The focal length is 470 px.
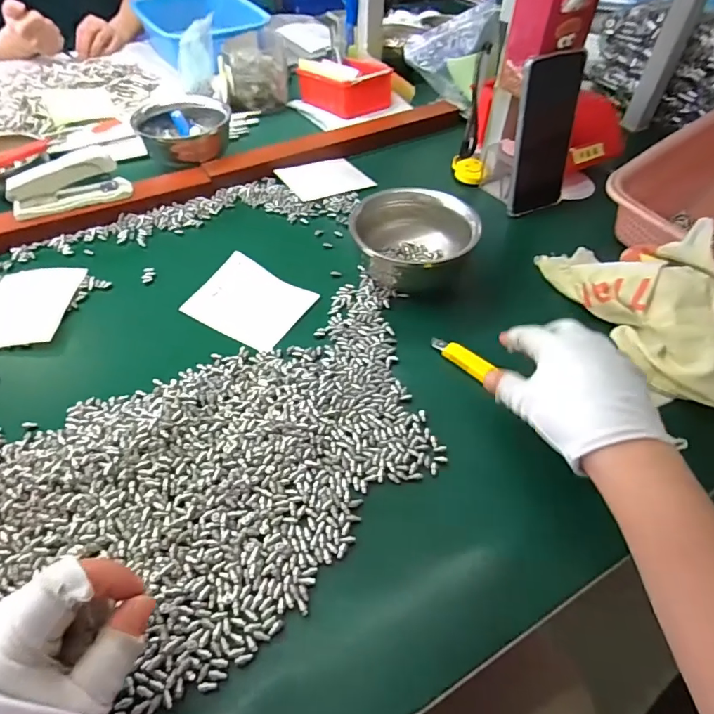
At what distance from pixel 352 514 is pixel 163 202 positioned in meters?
0.460

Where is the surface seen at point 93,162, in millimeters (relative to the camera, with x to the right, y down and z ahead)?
(-295, -218, 530)

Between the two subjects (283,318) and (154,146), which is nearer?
(283,318)

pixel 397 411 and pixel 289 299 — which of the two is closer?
pixel 397 411

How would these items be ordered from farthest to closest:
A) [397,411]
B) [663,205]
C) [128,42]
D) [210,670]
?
[128,42]
[663,205]
[397,411]
[210,670]

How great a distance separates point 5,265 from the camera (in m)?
0.525

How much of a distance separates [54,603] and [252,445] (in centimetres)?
17.1

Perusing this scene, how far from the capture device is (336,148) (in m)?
0.662

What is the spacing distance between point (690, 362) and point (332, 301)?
0.321 metres

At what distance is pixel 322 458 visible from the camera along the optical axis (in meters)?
0.362

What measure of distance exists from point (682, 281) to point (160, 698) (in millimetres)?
484

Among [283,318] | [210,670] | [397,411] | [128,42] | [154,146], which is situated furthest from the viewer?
[128,42]

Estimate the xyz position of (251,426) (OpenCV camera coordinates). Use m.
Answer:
(-0.084, 0.055, 0.377)

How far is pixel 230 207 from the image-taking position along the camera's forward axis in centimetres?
60.0

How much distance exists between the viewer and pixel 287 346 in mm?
443

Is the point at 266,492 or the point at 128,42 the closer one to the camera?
the point at 266,492

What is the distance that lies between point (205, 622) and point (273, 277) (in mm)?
326

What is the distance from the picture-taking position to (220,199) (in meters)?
0.606

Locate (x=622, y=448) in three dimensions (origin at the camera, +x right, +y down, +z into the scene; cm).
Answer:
(15.6, 5.4, 27.7)

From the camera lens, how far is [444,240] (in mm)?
493

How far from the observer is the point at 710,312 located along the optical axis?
389mm

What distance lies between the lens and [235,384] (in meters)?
0.409

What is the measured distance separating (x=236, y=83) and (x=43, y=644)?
0.790 metres
